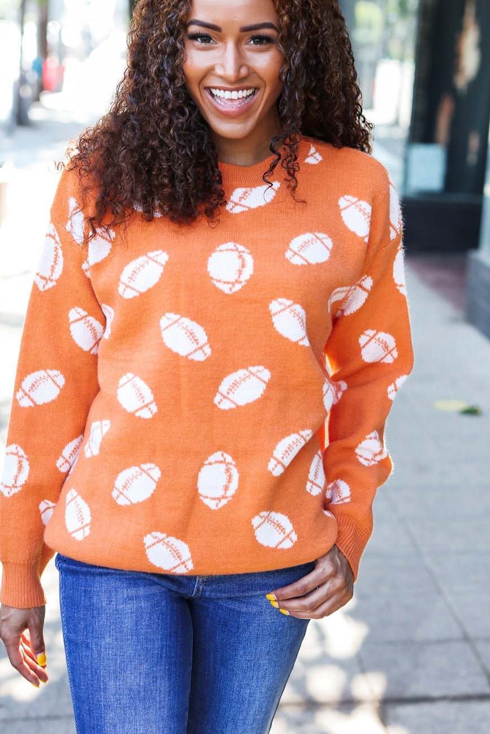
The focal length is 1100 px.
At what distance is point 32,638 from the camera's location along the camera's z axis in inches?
80.5

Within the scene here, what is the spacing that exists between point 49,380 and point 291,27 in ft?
2.42

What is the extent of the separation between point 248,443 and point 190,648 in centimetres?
38

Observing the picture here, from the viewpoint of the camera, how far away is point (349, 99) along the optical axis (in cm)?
207

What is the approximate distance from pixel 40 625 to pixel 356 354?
784 mm

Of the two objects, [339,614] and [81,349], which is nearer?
[81,349]

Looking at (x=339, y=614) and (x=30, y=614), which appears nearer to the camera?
(x=30, y=614)

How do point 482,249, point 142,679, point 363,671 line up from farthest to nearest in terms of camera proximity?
1. point 482,249
2. point 363,671
3. point 142,679

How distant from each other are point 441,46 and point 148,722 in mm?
10450

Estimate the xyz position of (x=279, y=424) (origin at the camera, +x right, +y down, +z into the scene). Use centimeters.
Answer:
(6, 10, 184)

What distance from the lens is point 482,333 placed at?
8445 mm

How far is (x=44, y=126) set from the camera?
24554 millimetres

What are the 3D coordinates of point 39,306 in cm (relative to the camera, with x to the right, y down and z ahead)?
(-36, -11, 190)

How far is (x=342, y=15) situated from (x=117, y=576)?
1.10m

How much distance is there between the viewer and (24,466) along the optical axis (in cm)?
194

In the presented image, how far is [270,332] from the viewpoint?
5.97 ft

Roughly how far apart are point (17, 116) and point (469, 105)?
14542 mm

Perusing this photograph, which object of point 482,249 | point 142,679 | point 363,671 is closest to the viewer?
point 142,679

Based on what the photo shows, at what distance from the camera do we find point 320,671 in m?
3.68

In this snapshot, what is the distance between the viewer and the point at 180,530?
1811 millimetres

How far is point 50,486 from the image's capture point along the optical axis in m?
1.95

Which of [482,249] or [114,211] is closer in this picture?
[114,211]

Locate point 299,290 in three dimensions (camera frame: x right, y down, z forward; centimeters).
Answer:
(9, -13, 184)
